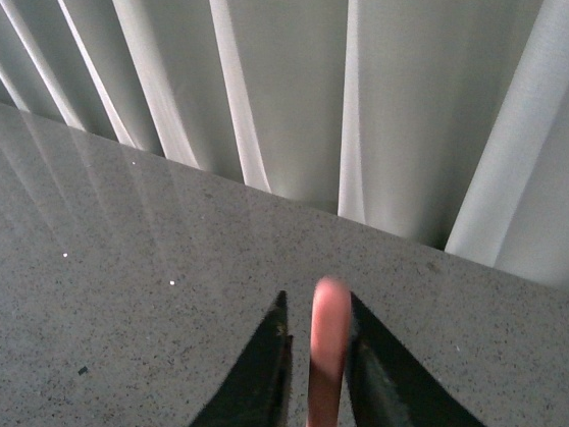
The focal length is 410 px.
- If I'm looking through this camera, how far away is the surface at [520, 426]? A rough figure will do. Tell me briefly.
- 11 inches or so.
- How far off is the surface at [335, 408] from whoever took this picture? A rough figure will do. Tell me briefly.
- Estimated at 4 inches.
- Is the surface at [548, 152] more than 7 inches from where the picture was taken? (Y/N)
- Y
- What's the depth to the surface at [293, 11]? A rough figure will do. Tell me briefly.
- Close to 14 inches.
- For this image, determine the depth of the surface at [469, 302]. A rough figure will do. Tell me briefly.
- Maybe 14 inches.
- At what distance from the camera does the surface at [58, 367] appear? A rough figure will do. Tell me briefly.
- 14 inches, roughly.
